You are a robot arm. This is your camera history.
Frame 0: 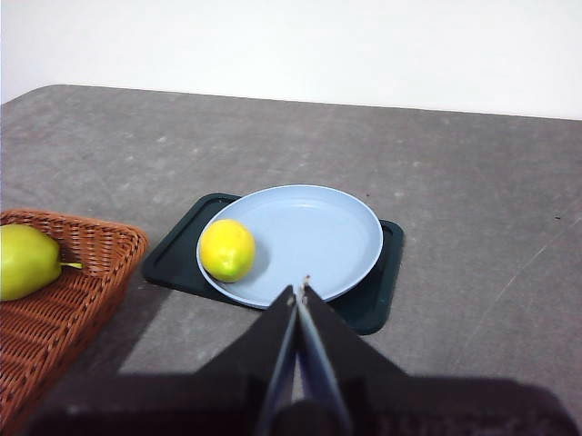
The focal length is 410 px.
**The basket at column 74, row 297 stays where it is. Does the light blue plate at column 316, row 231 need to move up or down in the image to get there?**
down

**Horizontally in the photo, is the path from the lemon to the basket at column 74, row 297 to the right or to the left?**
left

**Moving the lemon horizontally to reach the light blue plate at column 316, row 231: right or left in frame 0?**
right

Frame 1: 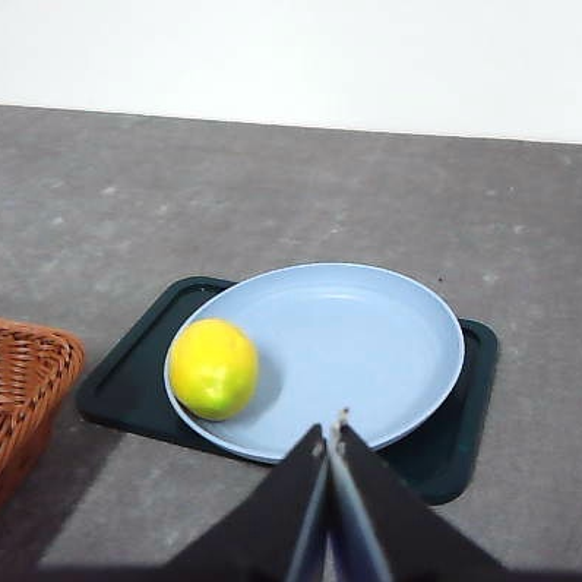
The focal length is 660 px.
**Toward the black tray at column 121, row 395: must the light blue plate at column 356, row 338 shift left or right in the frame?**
left

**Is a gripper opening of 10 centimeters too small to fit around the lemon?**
No

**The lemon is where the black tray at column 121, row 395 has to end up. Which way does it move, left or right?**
right

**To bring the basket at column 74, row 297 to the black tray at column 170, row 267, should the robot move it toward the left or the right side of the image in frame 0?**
right

